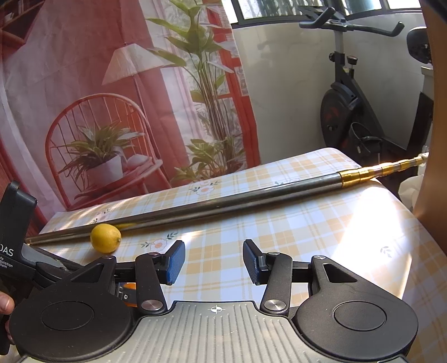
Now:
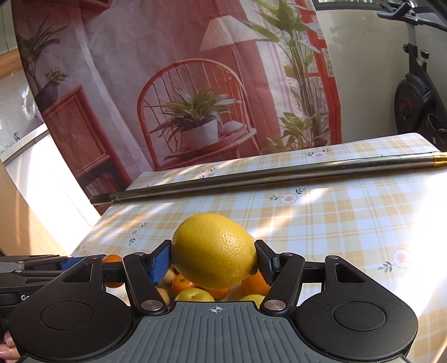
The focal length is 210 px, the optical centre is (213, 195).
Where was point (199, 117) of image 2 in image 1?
[102, 154]
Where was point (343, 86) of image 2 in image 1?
[264, 103]
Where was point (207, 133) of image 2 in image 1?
[111, 169]
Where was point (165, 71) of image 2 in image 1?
[68, 110]
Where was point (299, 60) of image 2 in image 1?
[208, 83]
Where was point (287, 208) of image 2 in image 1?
hidden
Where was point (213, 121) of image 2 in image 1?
[116, 156]
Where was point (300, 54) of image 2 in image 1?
[209, 77]
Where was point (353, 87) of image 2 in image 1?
[275, 103]
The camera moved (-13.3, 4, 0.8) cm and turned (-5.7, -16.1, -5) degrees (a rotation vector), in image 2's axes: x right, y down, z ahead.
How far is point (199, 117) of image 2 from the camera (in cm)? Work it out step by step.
Match in image 1: (102, 154)
Lens distortion: too large to triangulate
Depth by eye ≈ 72.3 cm
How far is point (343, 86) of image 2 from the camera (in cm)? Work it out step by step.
Match in image 1: (264, 103)
Lens distortion: too large to triangulate
Depth by eye ≈ 100.6 cm
